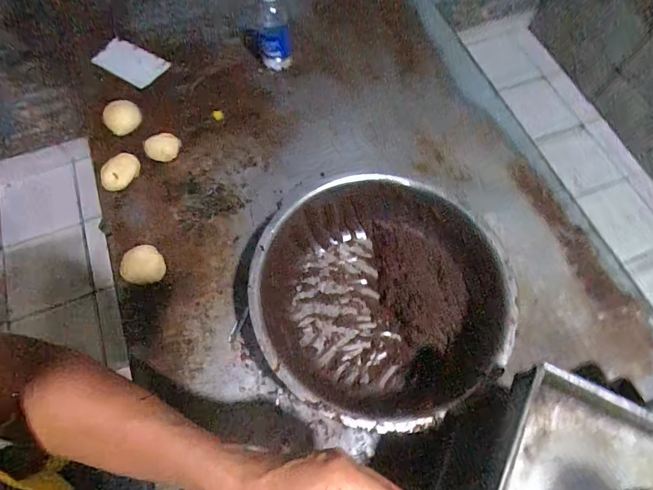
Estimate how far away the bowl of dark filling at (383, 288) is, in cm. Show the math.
Edges: (247, 303), (517, 303)
Physical size ≈ 39.7 cm
Size in pixels = 517 - 247 = 270 px
Focal length ≈ 390 px
Depth = focal length * physical size / size in pixels = 390 * 39.7 / 270 = 57.3 cm
